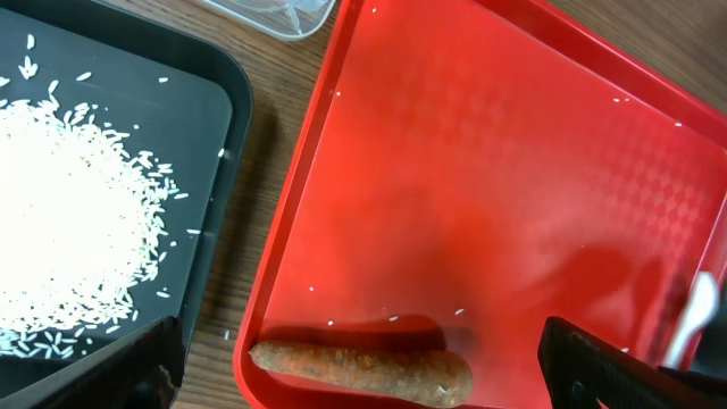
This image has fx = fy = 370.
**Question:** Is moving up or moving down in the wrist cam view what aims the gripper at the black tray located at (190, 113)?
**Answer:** Direction: up.

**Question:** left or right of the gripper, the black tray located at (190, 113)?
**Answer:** The black tray located at (190, 113)? left.

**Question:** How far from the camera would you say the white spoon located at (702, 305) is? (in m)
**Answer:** It's roughly 0.342 metres from the lens.

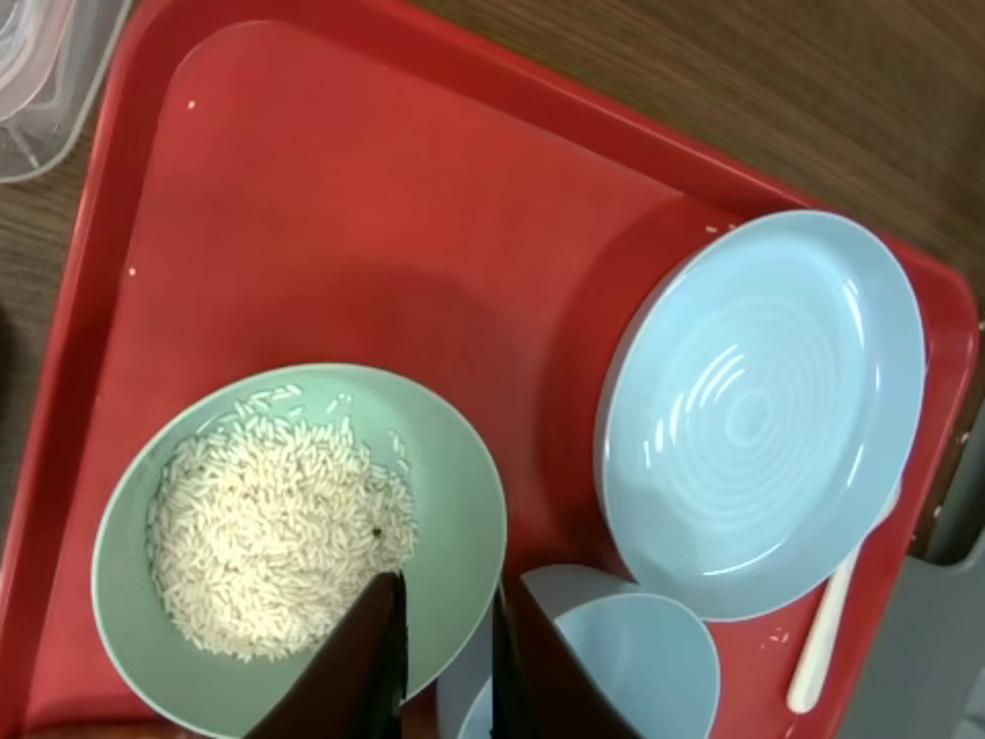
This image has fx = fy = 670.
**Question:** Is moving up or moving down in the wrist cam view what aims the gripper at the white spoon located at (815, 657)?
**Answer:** Direction: down.

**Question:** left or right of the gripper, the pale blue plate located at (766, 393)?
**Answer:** The pale blue plate located at (766, 393)? right.

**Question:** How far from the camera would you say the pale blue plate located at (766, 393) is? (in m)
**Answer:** It's roughly 0.309 metres from the lens.

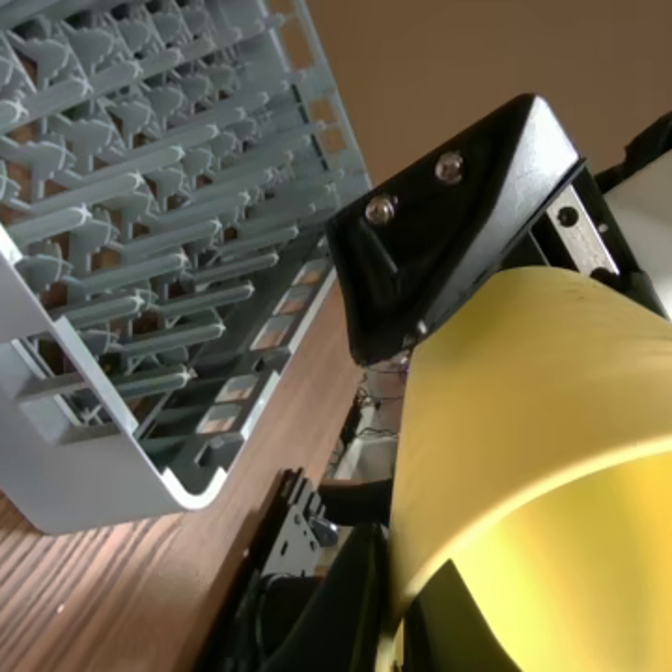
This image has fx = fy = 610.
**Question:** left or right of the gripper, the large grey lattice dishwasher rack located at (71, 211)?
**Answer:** The large grey lattice dishwasher rack located at (71, 211)? left.

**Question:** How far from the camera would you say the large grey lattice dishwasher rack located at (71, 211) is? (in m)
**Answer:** It's roughly 0.297 metres from the lens.

